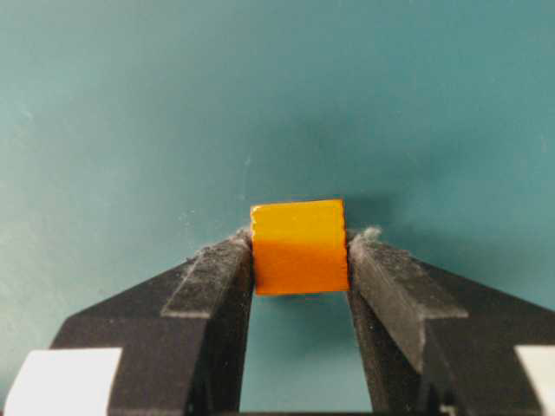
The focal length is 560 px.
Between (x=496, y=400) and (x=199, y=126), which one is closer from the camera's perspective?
(x=496, y=400)

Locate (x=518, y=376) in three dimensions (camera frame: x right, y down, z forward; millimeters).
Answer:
(34, 22, 78)

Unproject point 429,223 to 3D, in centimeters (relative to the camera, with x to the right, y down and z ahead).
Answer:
(4.4, 0.2, 16.1)

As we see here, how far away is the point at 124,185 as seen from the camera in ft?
0.536

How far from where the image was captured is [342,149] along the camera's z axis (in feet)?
0.532

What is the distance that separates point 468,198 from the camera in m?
0.161

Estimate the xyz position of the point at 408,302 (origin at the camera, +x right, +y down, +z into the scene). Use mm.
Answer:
(23, 15, 98)

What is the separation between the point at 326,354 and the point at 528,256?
0.064m

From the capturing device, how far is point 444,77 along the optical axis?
0.162 metres

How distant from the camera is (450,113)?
0.530ft

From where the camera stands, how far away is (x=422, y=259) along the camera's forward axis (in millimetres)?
161

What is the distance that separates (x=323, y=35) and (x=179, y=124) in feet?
0.161

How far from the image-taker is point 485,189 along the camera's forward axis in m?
0.161

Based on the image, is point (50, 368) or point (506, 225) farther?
point (506, 225)

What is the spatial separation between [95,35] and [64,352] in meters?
0.114

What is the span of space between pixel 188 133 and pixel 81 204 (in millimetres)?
37

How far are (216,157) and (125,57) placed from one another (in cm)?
4.0

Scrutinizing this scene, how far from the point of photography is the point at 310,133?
16.2 centimetres

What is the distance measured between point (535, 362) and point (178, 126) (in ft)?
0.381

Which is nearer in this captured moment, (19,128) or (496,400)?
(496,400)

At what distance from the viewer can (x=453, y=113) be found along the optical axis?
0.162m
